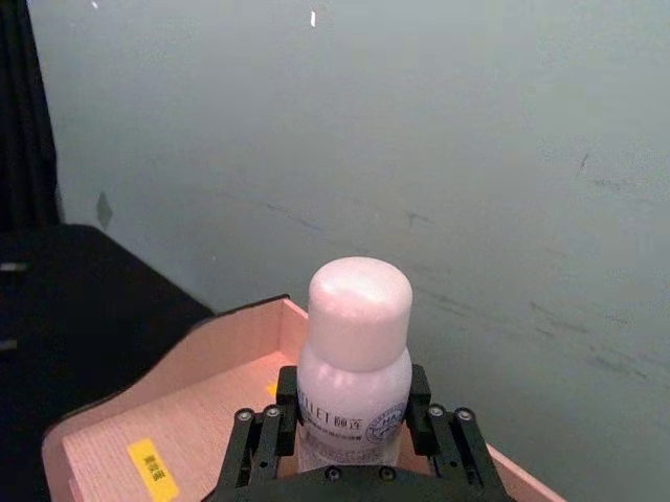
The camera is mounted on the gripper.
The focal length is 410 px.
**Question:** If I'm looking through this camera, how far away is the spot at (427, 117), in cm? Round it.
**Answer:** It's 31 centimeters away.

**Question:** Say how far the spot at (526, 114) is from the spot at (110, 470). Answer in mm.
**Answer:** Around 342 millimeters, point to point.

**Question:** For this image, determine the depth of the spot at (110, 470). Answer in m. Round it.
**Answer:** 0.25 meters or so.

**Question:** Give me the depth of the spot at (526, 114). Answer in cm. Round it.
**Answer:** I'd say 27 centimeters.

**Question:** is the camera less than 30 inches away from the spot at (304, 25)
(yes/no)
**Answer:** Yes

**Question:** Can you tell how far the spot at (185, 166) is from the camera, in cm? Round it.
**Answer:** It's roughly 54 centimeters from the lens.

